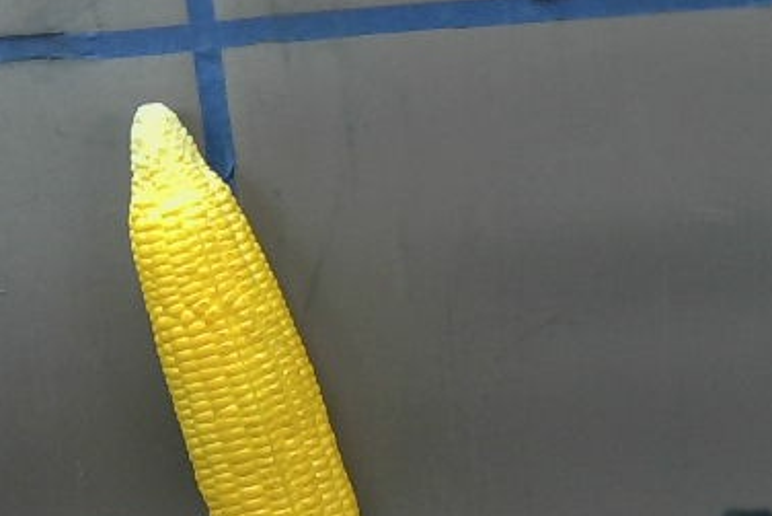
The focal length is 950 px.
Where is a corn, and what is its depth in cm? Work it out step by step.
Location: (257, 434)
Opposite edges: (166, 375), (296, 331)
Size in the image = sqrt((296 - 166)**2 + (375 - 331)**2) = 137 px
True size ~ 4.7 cm
Distance = focal length * true size / size in the image = 950 * 4.7 / 137 = 32.6 cm
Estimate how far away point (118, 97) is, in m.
0.35
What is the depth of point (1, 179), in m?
0.35
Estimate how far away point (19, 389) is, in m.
0.36
